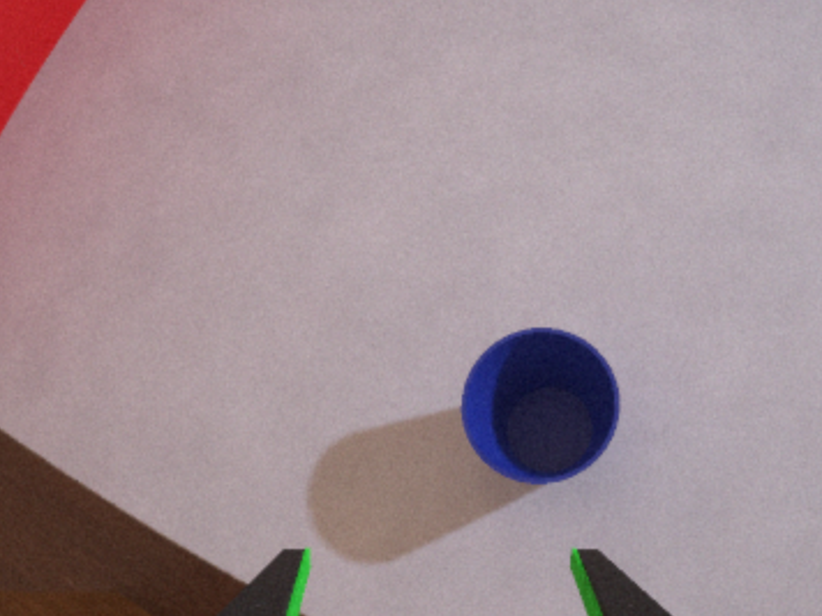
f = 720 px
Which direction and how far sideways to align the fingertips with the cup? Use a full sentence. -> The TCP must translate sideways to align with the cup, by 7.9 cm right.
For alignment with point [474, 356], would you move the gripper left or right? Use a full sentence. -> To line up with point [474, 356], the gripper must shift right.
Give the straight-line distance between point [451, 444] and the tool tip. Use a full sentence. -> The separation between the fingertips and point [451, 444] measures 33.1 cm.
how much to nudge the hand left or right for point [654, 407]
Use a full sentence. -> The side offset from the fingertips to point [654, 407] works out to 15.5 cm right.
